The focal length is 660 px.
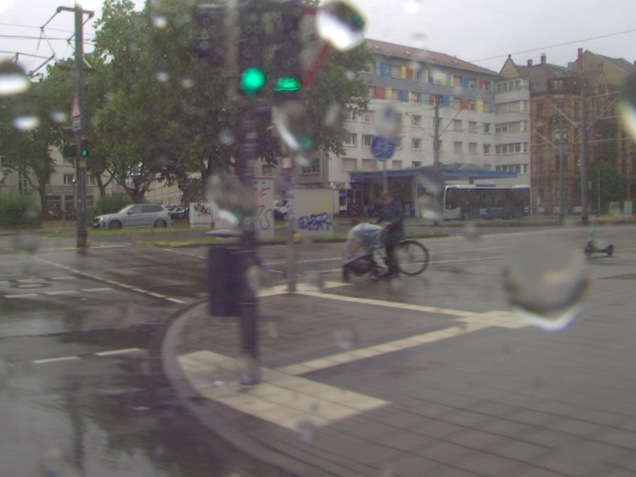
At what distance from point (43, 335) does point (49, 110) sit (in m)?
67.0

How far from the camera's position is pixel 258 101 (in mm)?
5477

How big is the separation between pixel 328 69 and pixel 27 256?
13359 millimetres

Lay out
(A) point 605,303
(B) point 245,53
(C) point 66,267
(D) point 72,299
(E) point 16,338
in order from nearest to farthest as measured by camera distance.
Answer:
(B) point 245,53 < (E) point 16,338 < (A) point 605,303 < (D) point 72,299 < (C) point 66,267

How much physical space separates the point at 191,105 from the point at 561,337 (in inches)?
1708

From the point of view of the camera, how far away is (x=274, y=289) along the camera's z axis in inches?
463

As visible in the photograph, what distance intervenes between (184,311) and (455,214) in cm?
4856

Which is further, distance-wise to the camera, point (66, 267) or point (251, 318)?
point (66, 267)

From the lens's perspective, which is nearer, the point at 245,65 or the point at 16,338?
the point at 245,65

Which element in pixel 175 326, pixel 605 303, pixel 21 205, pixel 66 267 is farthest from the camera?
pixel 21 205

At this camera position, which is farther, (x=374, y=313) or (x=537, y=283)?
(x=537, y=283)

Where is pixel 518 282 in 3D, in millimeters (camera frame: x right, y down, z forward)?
(3599, 761, 12333)

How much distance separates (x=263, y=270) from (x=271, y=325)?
107 inches

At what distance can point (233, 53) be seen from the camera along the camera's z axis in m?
5.42

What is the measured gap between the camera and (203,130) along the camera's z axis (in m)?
49.5

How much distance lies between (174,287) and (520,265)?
8791mm

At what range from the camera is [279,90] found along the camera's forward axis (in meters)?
5.81

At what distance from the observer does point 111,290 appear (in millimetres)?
11233

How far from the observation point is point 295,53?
5.70 meters

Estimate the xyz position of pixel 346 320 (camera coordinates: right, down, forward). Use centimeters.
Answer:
(34, 103, 865)

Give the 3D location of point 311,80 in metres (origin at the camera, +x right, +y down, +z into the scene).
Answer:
(-0.07, -1.38, 5.93)

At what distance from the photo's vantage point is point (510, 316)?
8.53 meters

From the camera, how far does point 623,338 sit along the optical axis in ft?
23.3
